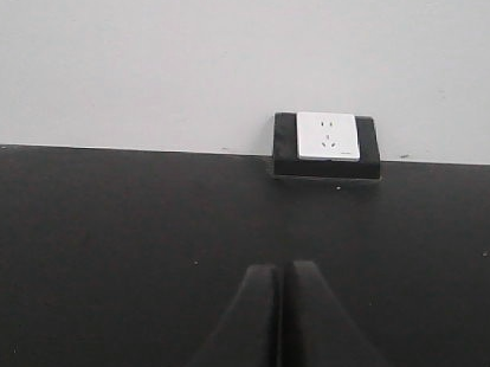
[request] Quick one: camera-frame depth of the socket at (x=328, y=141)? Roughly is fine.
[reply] 81 cm.
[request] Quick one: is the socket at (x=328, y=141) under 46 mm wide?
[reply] Nope.
